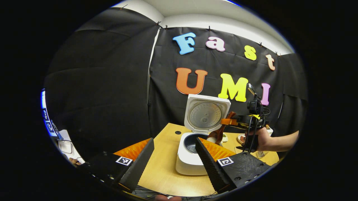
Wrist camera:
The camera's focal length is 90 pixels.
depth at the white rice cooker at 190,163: 9 in
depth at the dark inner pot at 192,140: 17 in
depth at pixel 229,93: 31 in
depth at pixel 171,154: 17 in
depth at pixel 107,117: 20 in
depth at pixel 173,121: 36 in
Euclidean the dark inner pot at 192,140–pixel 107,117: 25 in
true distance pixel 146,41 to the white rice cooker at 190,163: 41 in
